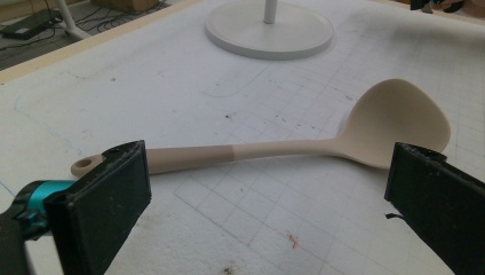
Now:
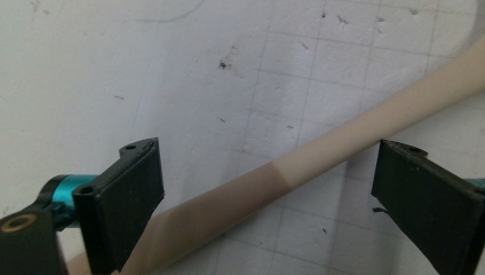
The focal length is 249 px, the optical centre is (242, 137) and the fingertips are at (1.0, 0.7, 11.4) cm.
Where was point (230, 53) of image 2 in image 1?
[232, 114]
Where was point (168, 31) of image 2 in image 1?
[210, 99]
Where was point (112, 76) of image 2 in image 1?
[176, 103]
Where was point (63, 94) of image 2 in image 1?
[149, 101]
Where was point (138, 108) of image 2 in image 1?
[180, 117]
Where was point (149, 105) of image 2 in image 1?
[186, 118]
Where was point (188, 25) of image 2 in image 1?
[219, 100]
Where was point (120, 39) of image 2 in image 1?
[188, 94]
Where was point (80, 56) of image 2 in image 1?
[166, 93]
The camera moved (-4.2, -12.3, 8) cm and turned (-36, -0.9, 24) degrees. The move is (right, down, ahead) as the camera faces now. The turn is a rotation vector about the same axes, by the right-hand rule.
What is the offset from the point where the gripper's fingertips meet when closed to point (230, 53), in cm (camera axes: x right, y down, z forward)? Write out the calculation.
In image 1: (232, 114)
Lens distortion: small
Corrected for the turn = (232, 114) rotated by (36, 0.9, -24) degrees = (182, -67)
Shift in y = -67 - 53 = -120 px
Pixels from centre = -67 - 137 = -204 px
Depth = (focal length * move down - pixels from centre * move ahead) / shift = (249 * (-12.3) - (-204) * 8) / (-120) = (-3062.7 - (-1632)) / (-120) = -1430.7 / (-120) = 11.9 cm
Right of the camera = (x - centre x) * depth / focal length = (230 - 242) * 11.9 / 249 = -0.6 cm
Down from the camera = (y - centre y) * depth / focal length = (53 - 137) * 11.9 / 249 = -4.0 cm
Offset = (right, down, depth) - fingertips = (-0.6, -4.0, 11.9) - (1.0, 0.7, 11.4) = (-1.6, -4.7, 0.5) cm
Between the fingers? no
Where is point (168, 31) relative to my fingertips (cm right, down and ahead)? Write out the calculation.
In image 1: (210, 99)
Lens distortion: small
Corrected for the turn = (210, 99) rotated by (36, 0.9, -24) degrees = (146, -76)
Shift in y = -76 - 31 = -107 px
Pixels from centre = -76 - 137 = -213 px
Depth = (focal length * move down - pixels from centre * move ahead) / shift = (249 * (-12.3) - (-213) * 8) / (-107) = (-3062.7 - (-1704)) / (-107) = -1358.7 / (-107) = 12.7 cm
Right of the camera = (x - centre x) * depth / focal length = (168 - 242) * 12.7 / 249 = -3.8 cm
Down from the camera = (y - centre y) * depth / focal length = (31 - 137) * 12.7 / 249 = -5.4 cm
Offset = (right, down, depth) - fingertips = (-3.8, -5.4, 12.7) - (1.0, 0.7, 11.4) = (-4.8, -6.1, 1.3) cm
Between the fingers? no
